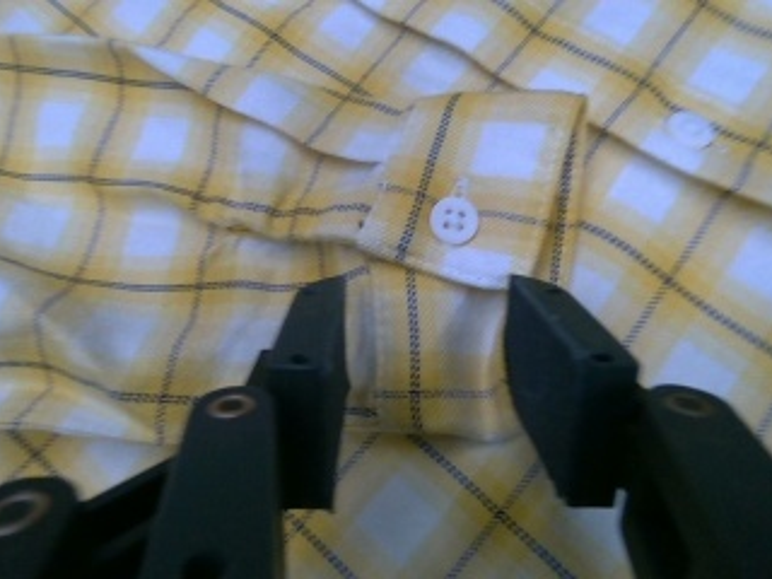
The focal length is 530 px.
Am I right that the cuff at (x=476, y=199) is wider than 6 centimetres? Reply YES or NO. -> NO
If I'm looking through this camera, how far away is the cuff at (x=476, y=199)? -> roughly 114 millimetres
